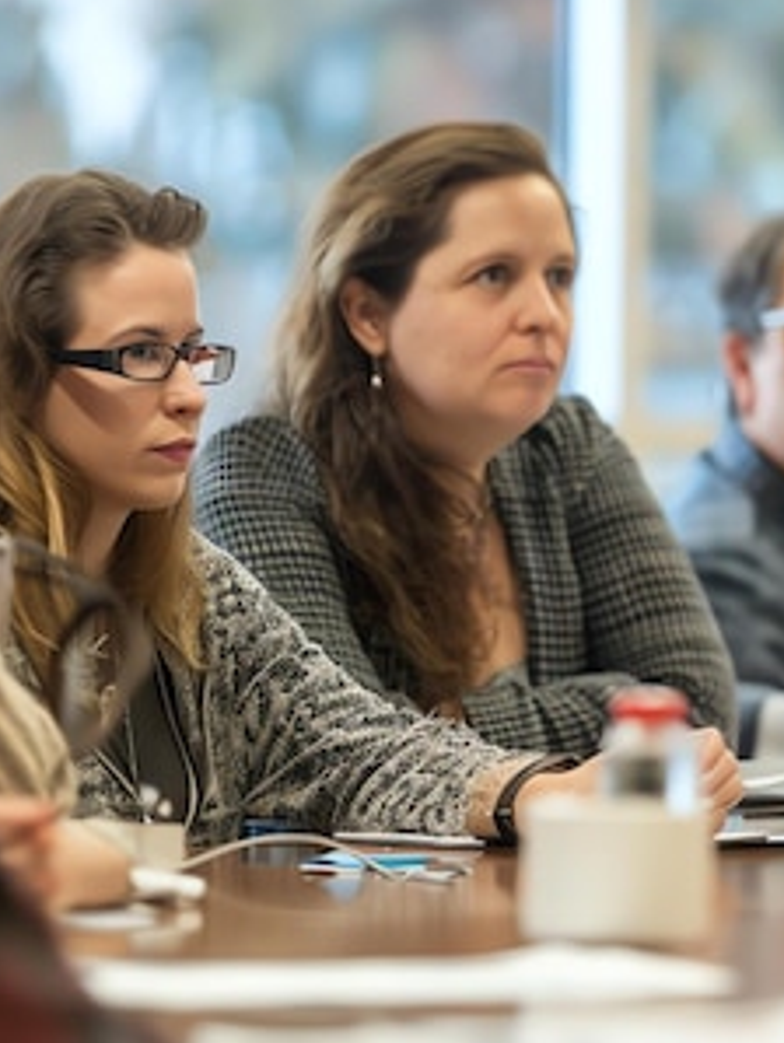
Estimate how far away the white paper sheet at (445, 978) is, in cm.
311.3
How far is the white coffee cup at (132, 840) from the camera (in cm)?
440.6
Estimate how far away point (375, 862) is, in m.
4.697
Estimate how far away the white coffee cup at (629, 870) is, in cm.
335.5
